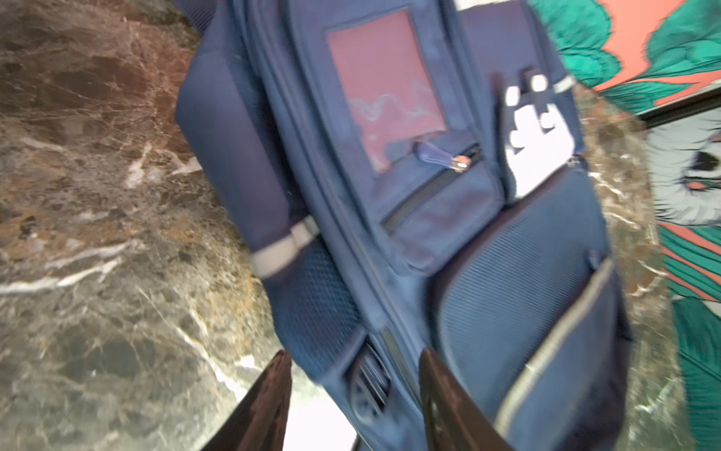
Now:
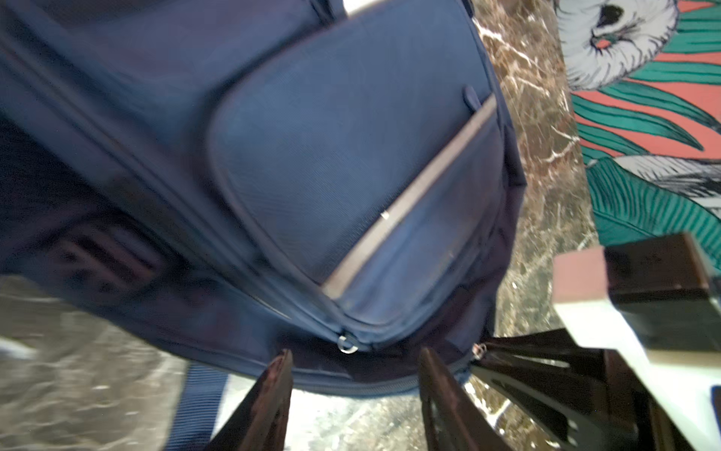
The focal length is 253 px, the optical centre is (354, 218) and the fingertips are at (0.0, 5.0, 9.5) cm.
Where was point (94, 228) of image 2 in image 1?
[360, 356]
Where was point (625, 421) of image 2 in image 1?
out of view
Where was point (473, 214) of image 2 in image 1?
[591, 369]
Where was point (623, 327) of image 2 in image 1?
out of view
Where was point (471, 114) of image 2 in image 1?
[591, 273]
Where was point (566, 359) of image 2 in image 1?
out of view
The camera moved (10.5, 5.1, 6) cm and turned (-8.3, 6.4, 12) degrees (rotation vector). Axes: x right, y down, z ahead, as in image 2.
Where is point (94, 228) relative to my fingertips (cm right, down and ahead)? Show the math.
In image 1: (360, 356)
Lens distortion: small
Corrected for the turn = (360, 356) rotated by (8.3, -6.4, -12) degrees = (355, 311)
Parallax in x = 355 − 94 = 261 px
Pixels from centre = 355 − 354 = 1 px
Depth = (focal length × move right − pixels from centre × move ahead) ÷ parallax = (253 × 10.5 − 1 × 6) ÷ 261 = (2656.5 − 6) ÷ 261 = 2650.5 ÷ 261 = 10.2 cm
Right of the camera = (x − centre x) × depth ÷ focal length = (94 − 354) × 10.2 ÷ 253 = -10.5 cm
Down from the camera = (y − centre y) × depth ÷ focal length = (228 − 218) × 10.2 ÷ 253 = 0.4 cm
Offset = (right, down, depth) − fingertips = (-10.5, 0.4, 10.2) − (0.0, 5.0, 9.5) = (-10.5, -4.6, 0.7) cm
Between the fingers? no
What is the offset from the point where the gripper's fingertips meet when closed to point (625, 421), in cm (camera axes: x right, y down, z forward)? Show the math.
In image 1: out of view, so can't triangulate
Estimated depth ≈ 11.1 cm
Right of the camera ≈ 11.9 cm
Down from the camera ≈ 8.3 cm
Offset = (right, down, depth) − fingertips = (11.9, 8.3, 11.1) − (0.0, 5.0, 9.5) = (11.9, 3.3, 1.6) cm
Between the fingers? no
